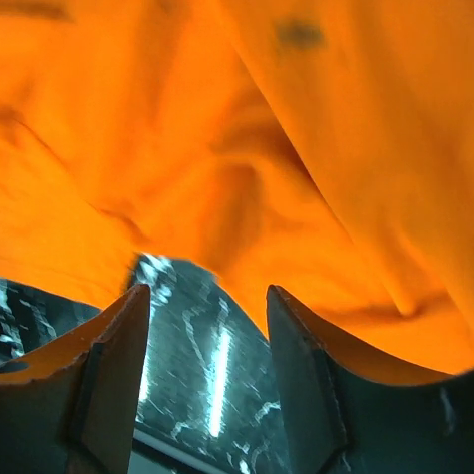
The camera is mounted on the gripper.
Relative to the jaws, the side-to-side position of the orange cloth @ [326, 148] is 5.1 cm to the right.
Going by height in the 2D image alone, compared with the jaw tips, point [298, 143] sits higher.
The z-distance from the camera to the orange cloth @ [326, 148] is 16.7 cm.
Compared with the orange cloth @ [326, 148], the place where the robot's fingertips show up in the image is lower.
